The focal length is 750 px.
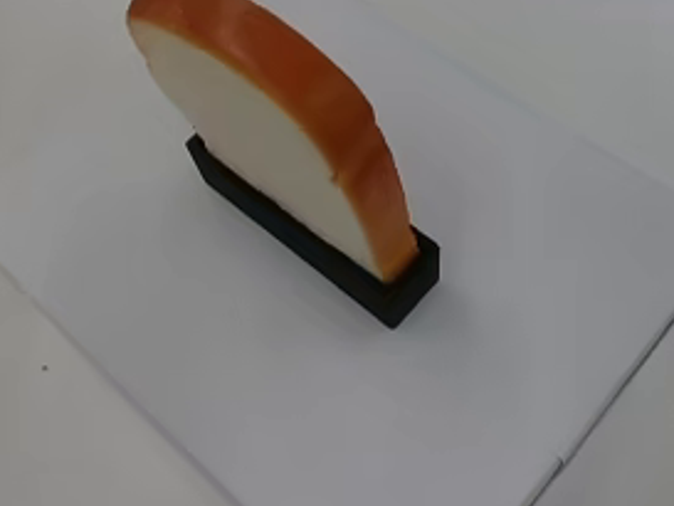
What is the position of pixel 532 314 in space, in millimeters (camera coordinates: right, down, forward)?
(66, 21, 255)

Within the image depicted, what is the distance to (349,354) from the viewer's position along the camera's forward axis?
0.259 meters

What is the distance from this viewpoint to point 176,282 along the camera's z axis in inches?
11.06

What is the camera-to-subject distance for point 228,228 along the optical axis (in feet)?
0.944

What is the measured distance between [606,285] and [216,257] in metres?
0.140

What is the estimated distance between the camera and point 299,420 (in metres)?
0.251

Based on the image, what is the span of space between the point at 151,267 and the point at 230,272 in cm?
3.1

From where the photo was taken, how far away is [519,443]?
23.6 centimetres

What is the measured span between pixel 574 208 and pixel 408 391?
91mm

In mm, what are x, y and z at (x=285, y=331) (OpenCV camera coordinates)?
(-18, 28, 266)

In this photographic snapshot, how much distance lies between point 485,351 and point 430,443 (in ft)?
0.118

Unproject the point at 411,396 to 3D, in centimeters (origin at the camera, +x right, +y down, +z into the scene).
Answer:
(2.5, 4.8, 24.9)

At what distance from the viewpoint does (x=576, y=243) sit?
0.265 metres

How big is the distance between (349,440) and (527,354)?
6.6 cm

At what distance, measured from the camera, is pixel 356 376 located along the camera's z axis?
255 mm

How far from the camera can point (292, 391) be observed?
0.839ft

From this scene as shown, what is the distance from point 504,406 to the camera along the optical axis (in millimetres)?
242

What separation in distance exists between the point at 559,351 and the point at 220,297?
12.0 centimetres
